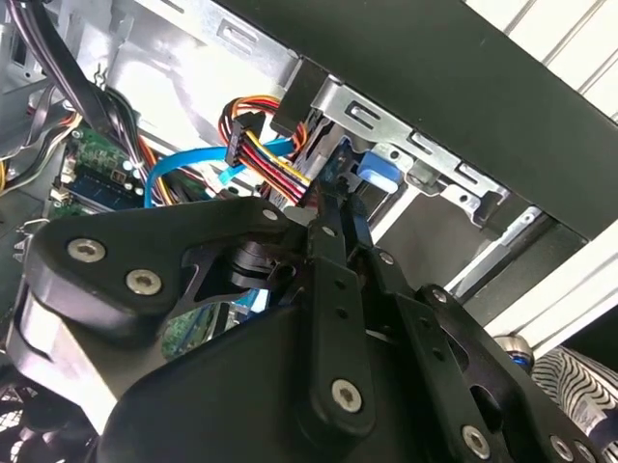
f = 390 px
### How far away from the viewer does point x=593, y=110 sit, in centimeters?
12cm

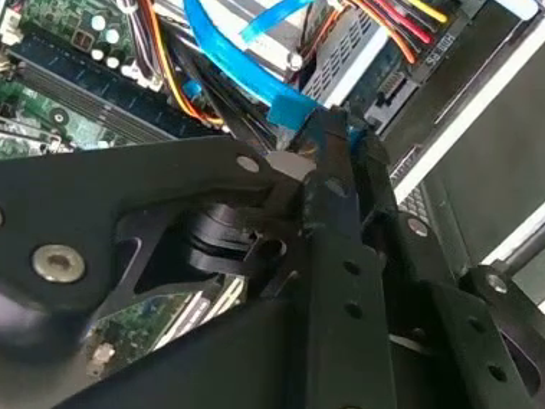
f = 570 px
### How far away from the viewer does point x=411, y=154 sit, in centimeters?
20cm

